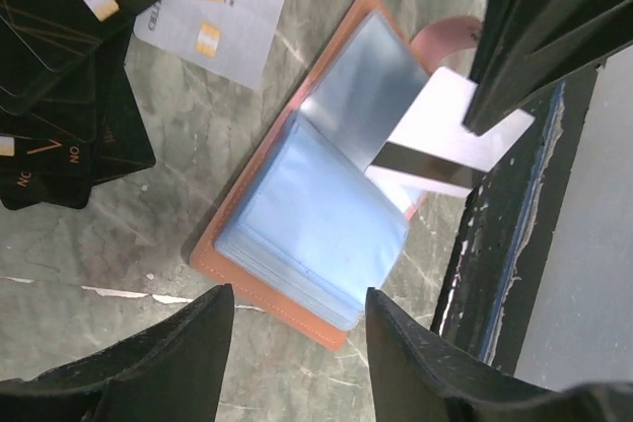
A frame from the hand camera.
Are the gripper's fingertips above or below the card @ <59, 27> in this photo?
Below
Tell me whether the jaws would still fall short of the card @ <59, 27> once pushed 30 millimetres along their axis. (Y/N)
Y
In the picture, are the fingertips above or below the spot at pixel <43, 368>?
Above
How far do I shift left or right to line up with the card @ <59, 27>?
Left: 77 millimetres
